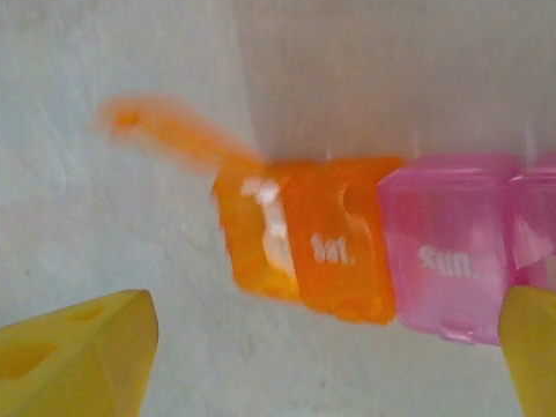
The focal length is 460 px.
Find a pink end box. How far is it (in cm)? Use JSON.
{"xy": [446, 214], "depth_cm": 9.7}
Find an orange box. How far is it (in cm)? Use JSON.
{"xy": [331, 202], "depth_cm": 11.6}
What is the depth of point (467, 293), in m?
0.099
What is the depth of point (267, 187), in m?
0.132
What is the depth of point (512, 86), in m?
0.108
